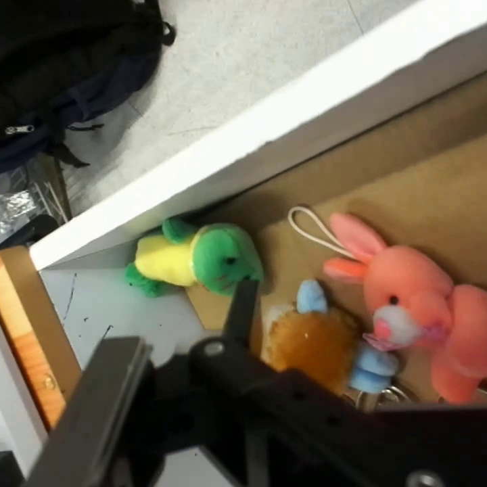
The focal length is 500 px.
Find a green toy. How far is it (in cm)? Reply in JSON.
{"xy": [188, 256], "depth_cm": 23.8}
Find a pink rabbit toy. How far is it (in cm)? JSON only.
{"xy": [437, 315], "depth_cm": 18.5}
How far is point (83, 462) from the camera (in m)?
0.08
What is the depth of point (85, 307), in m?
0.25
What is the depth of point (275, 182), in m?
0.23
